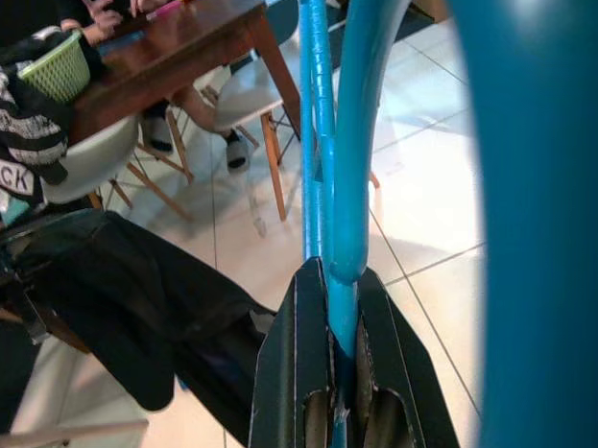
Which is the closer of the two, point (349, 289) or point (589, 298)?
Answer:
Point (589, 298).
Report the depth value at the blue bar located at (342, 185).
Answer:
69 millimeters.
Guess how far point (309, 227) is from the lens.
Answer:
115 millimeters.
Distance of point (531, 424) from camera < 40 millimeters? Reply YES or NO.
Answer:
NO.
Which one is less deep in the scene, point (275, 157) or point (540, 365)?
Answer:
Point (540, 365).
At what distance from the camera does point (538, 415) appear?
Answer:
55 millimeters.
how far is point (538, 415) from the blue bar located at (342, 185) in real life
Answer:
45 millimeters.
